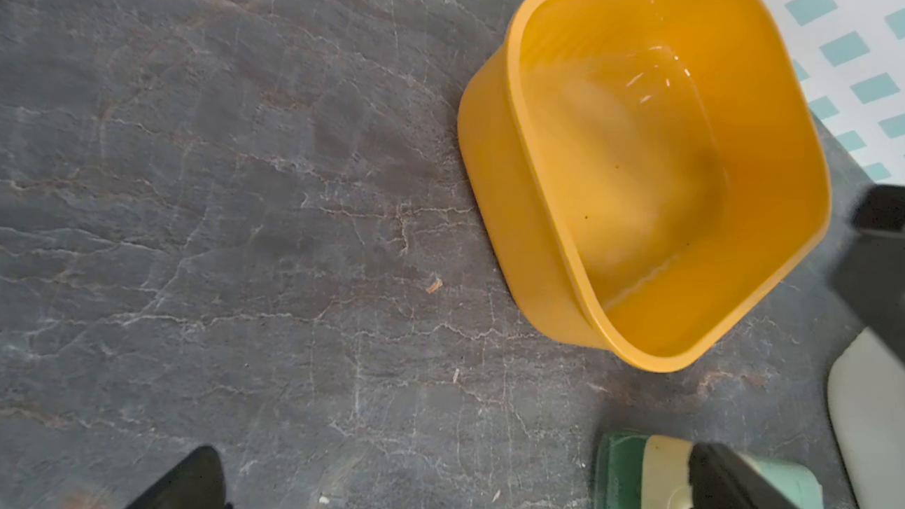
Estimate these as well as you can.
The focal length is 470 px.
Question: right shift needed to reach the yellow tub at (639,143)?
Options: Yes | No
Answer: Yes

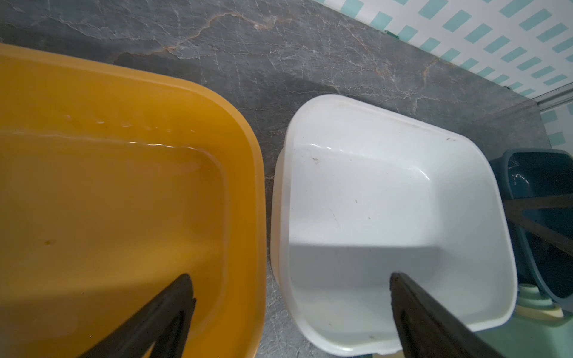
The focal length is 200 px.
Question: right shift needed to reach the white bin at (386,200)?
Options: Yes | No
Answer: Yes

